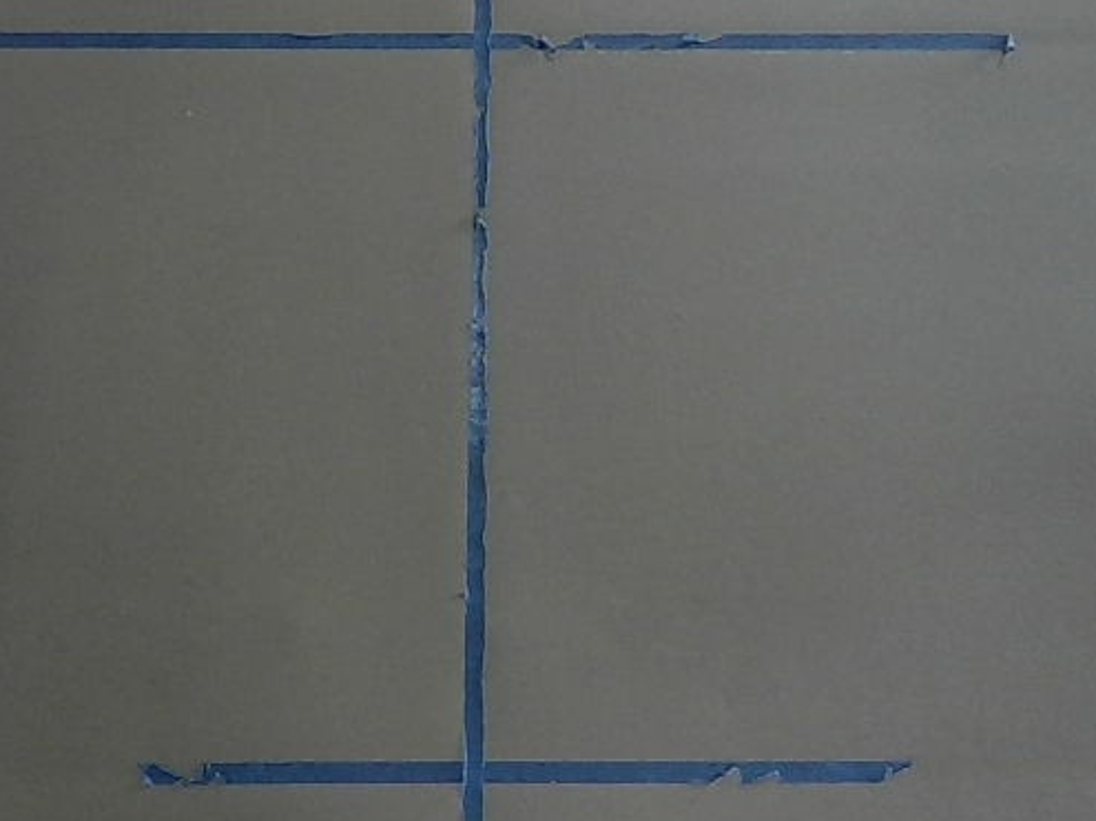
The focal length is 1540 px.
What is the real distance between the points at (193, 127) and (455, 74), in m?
0.153
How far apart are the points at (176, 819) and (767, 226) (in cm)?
43.4
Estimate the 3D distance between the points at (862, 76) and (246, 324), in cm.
37.9
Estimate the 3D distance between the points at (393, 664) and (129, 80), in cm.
36.4
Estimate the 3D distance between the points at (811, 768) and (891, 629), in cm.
8.1
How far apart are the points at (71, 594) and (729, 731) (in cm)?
34.0
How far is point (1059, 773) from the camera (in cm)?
75.9
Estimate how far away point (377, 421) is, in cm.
81.9
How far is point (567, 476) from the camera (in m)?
0.806
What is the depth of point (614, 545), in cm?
79.4
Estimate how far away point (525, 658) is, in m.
0.772
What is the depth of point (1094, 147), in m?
0.876
